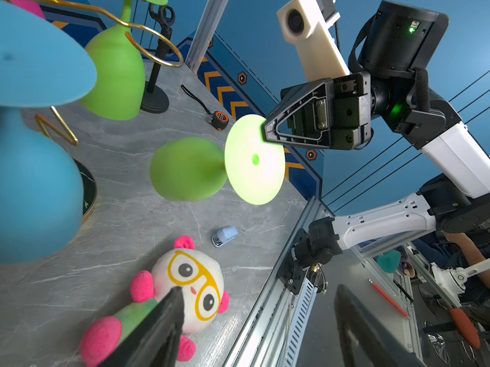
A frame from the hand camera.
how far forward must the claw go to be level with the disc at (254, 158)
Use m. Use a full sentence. Projected onto the approach axis, the distance from the fingertips to the disc at (254, 158) comes to 0.112 m.
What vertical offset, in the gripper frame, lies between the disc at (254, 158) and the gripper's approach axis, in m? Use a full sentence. To line the gripper up with the disc at (254, 158) in its own frame, it must move 0.021 m up.
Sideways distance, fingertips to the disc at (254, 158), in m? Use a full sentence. Measured sideways from the fingers, the position of the disc at (254, 158) is 0.003 m left.
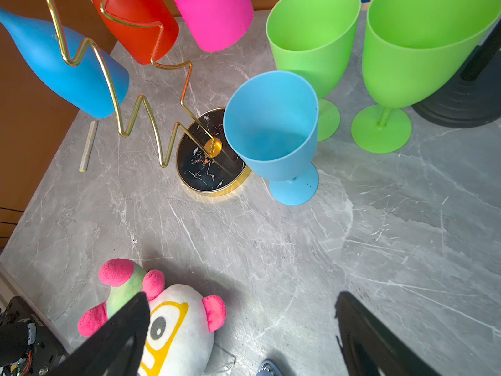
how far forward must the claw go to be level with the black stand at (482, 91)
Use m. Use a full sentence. Projected onto the approach axis, the distance from the fingertips to the black stand at (482, 91) comes to 0.213 m.
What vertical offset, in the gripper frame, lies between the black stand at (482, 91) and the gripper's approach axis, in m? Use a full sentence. To line the gripper up with the black stand at (482, 91) in its own frame, it must move 0.063 m up.
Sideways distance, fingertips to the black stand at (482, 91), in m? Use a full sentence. Measured sideways from the fingers, the position of the black stand at (482, 91) is 0.298 m right.
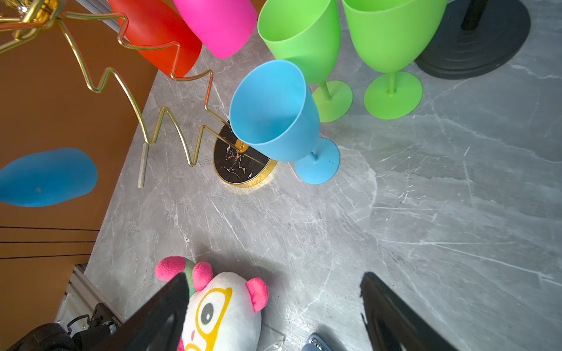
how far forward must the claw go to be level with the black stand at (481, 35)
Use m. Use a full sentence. Projected onto the approach axis, the distance from the fingertips to the black stand at (481, 35) comes to 0.221 m.
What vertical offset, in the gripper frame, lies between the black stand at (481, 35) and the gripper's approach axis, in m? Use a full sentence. To line the gripper up with the black stand at (481, 35) in its own frame, it must move 0.116 m up.
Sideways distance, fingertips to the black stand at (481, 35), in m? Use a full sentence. Measured sideways from the fingers, the position of the black stand at (481, 35) is 0.258 m right.
